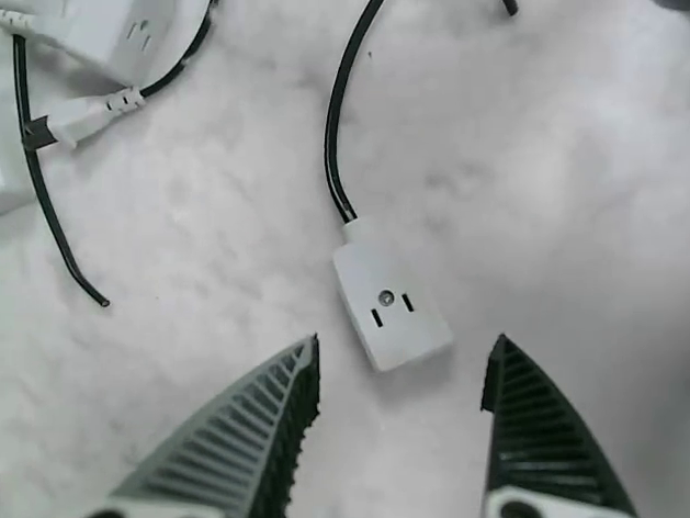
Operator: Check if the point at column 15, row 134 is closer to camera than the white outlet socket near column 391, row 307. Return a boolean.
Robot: False
